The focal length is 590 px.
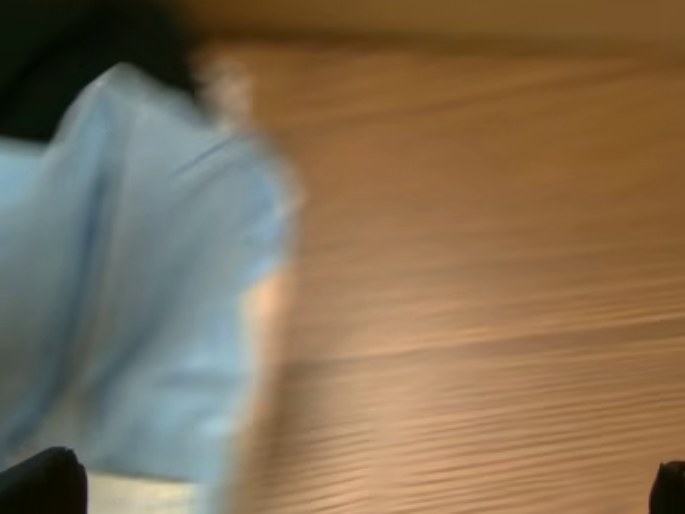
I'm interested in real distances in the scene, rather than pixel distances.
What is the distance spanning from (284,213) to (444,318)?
0.322ft

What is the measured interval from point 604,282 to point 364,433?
159 millimetres

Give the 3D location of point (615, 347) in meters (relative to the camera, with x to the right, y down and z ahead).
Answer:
(0.151, 0.050, 0.317)

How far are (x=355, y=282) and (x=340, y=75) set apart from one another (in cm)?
11.2

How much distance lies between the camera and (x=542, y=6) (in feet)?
0.95

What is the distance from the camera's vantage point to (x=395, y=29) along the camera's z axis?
1.009 feet

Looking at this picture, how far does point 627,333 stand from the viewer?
321mm

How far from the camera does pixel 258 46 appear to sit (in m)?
0.31

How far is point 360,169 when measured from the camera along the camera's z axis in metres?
0.31

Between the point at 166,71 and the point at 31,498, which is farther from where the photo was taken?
the point at 166,71

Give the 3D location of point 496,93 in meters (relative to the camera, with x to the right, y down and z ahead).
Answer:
(0.088, -0.093, 0.334)

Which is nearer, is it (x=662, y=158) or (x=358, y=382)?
(x=358, y=382)

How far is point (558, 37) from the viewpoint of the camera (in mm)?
325

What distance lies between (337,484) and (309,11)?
0.23 m

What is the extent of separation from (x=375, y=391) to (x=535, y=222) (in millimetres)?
129

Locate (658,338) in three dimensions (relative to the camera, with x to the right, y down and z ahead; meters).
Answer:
(0.179, 0.046, 0.323)

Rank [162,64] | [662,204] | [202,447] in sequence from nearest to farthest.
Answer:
1. [162,64]
2. [202,447]
3. [662,204]

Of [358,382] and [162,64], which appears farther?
[358,382]

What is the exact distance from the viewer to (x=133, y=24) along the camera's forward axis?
0.660 ft

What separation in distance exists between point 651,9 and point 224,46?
0.22 metres

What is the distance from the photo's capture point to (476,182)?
32.2cm

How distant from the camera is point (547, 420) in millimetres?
303

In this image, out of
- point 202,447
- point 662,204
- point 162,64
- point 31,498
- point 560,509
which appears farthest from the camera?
point 662,204
